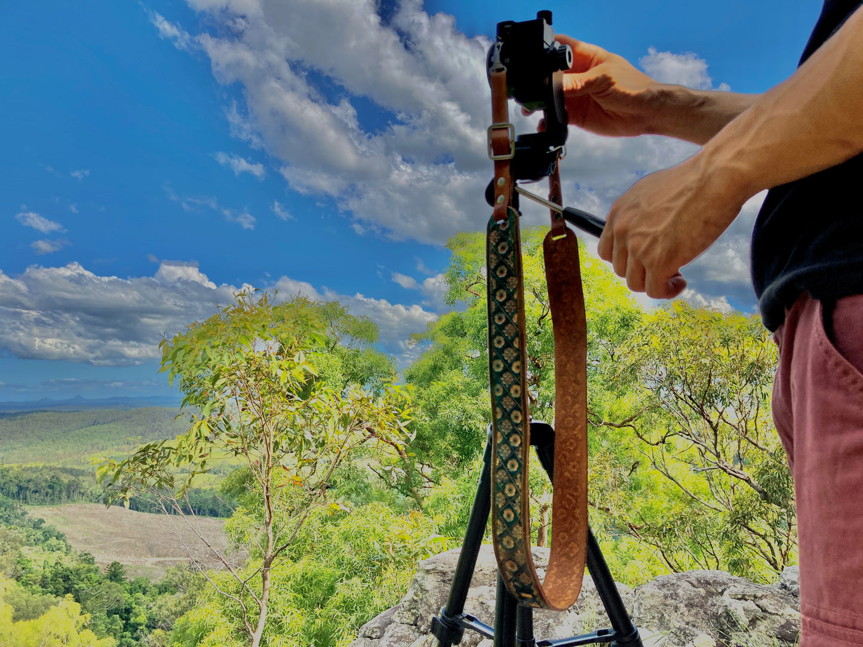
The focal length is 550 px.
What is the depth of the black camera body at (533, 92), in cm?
51.8
